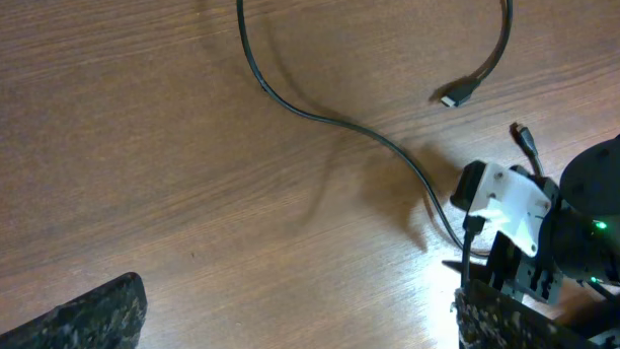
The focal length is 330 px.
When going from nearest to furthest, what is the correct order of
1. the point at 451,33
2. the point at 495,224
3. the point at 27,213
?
the point at 495,224 < the point at 27,213 < the point at 451,33

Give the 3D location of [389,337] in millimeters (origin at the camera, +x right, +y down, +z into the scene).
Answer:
(97, 199, 398)

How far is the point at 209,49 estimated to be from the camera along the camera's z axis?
0.33 m

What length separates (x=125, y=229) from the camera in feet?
1.07

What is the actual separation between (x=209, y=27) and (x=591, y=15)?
0.46m

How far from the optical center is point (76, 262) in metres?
0.32

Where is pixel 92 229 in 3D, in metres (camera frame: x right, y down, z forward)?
(-0.215, 0.055, 0.322)

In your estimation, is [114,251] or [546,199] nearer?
[546,199]

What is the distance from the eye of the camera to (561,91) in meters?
0.41

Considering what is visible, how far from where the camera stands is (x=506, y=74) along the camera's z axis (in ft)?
1.28

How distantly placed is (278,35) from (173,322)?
32.0cm

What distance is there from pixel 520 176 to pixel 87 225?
40.6 centimetres

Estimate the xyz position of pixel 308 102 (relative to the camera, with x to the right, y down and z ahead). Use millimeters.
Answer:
(-2, -76, 350)

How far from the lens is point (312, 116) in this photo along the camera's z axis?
1.146 feet

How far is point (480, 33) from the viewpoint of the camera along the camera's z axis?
38.0cm

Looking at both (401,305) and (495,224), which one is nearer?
(495,224)

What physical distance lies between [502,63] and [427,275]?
0.27m

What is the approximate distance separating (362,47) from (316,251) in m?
0.23

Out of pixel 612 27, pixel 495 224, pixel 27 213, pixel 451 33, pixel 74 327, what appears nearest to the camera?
pixel 74 327

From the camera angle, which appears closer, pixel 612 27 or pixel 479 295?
pixel 479 295

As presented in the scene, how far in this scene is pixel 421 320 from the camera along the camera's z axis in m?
0.40

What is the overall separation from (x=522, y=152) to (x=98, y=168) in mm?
478

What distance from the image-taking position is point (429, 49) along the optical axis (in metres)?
0.37
